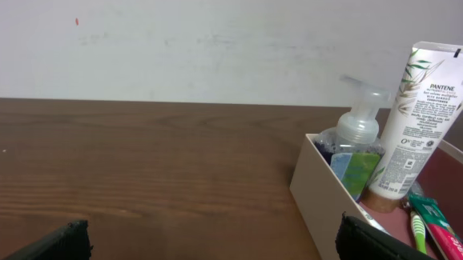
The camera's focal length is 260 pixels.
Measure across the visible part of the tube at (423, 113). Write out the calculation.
Actual size ≈ 20.6 cm
Edges: (390, 211), (448, 45)
Size in pixels = sqrt((448 - 390)^2 + (211 - 45)^2) = 176 px
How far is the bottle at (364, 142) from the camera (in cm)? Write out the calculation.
Actual size ≈ 6.4 cm
Edges: (333, 128), (384, 152)
Size in pixels = sqrt((384 - 333)^2 + (152 - 128)^2) = 56 px
Depth = focal length * actual size / size in pixels = 260 * 6.4 / 56 = 29.7 cm
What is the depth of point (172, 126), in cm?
51.3
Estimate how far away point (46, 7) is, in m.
0.493
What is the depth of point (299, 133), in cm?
52.5
